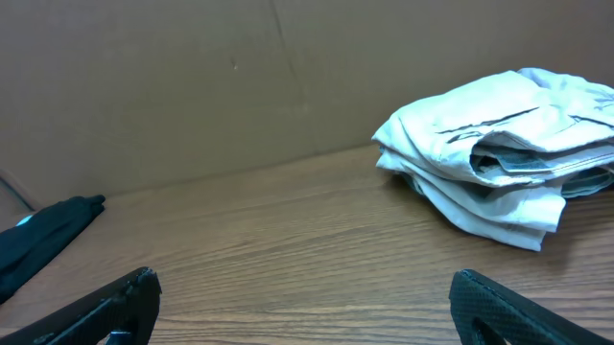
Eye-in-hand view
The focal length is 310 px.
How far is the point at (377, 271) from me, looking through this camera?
Roughly 0.332 m.
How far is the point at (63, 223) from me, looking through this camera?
Roughly 0.668 m.
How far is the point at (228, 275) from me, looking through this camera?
Roughly 0.396 m.
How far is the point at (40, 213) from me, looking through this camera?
Roughly 0.745 m.
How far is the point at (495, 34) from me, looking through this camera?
Roughly 0.489 m.
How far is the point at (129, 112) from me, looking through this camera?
Roughly 0.648 m.
